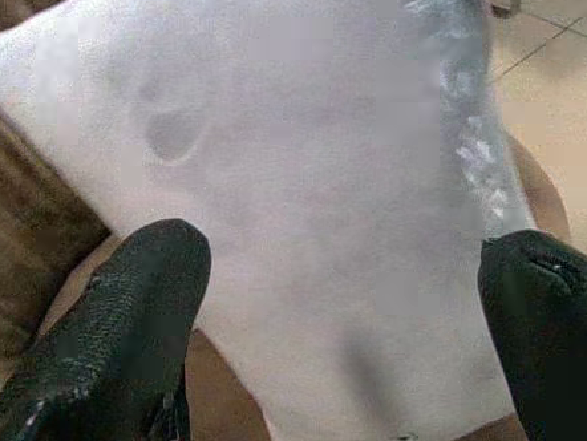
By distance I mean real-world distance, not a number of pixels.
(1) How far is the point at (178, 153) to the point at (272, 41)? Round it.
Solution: 7 centimetres.
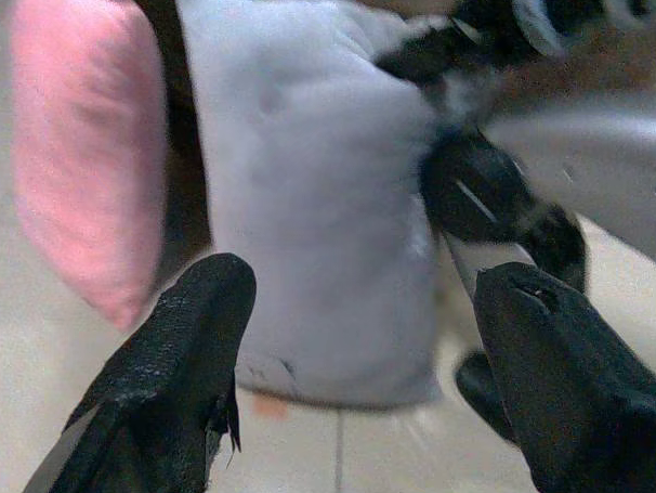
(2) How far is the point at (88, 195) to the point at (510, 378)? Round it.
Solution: 52 centimetres.
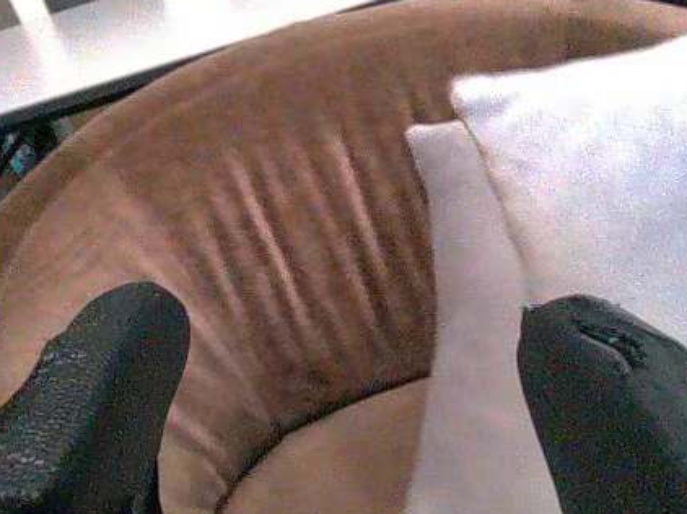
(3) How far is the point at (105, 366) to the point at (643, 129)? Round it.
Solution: 28 centimetres.
